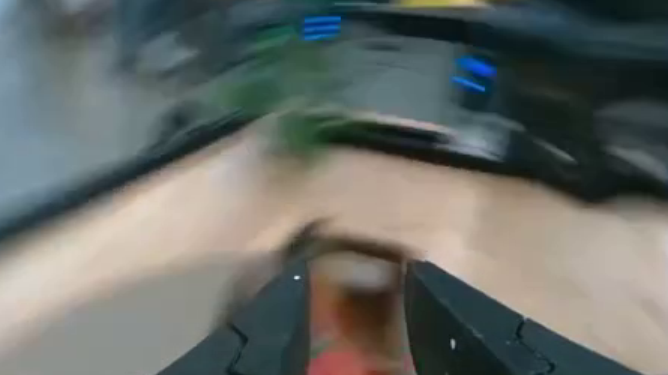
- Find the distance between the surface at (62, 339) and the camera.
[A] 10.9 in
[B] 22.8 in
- A
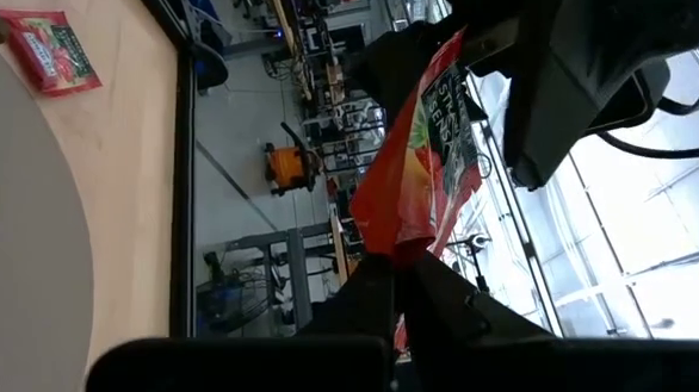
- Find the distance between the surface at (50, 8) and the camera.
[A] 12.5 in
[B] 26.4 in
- A
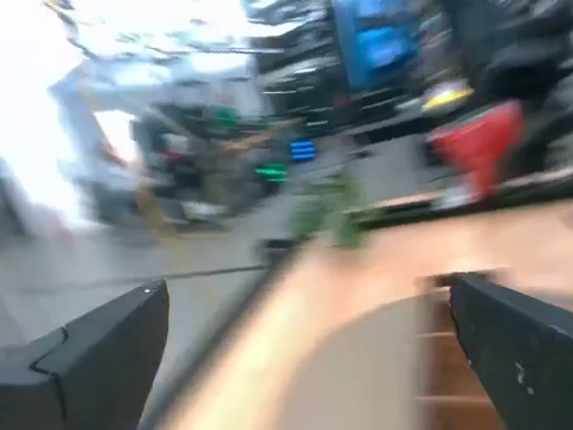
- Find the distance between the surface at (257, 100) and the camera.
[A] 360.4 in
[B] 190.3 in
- B
